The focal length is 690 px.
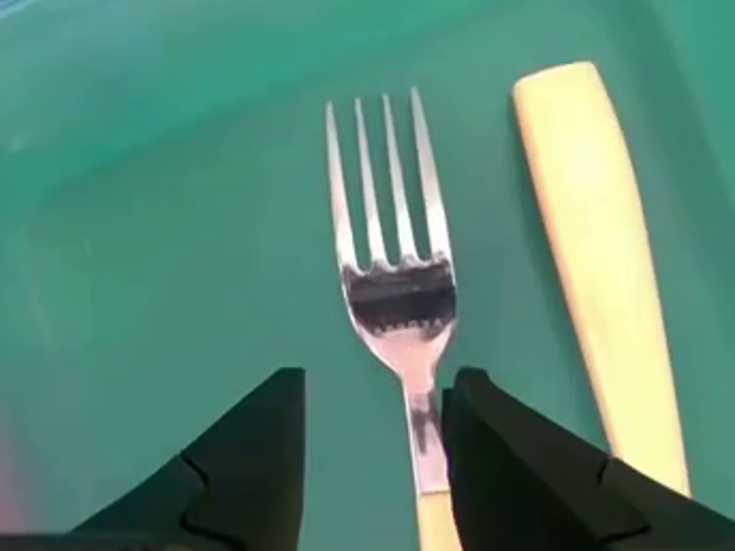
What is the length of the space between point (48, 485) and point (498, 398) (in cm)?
12.9

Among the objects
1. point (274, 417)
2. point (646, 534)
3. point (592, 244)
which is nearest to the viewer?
point (646, 534)

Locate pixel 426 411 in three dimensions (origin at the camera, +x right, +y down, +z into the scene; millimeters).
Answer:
(12, 30, 154)

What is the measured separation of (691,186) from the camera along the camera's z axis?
15.6cm

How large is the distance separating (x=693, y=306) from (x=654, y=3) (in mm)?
66

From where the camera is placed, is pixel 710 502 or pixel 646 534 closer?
pixel 646 534

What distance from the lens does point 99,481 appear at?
0.169 meters

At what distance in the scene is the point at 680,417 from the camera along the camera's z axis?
152 mm

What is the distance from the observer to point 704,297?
0.505 feet

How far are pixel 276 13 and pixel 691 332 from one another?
111 millimetres

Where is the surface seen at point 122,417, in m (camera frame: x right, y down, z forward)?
(-0.062, 0.036, 0.170)

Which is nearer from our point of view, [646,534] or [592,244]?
[646,534]

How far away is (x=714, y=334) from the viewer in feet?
0.503

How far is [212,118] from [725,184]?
0.117 meters

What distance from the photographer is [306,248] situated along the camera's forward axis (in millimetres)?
166

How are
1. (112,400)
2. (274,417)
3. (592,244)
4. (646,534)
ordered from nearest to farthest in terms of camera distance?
(646,534)
(274,417)
(592,244)
(112,400)

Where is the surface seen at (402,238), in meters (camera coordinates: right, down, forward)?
(0.008, -0.008, 0.158)

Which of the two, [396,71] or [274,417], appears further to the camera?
[396,71]

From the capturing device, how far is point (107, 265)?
17.3 centimetres

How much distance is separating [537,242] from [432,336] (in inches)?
1.27

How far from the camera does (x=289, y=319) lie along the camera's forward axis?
166mm

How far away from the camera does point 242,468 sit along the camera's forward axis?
0.070 metres
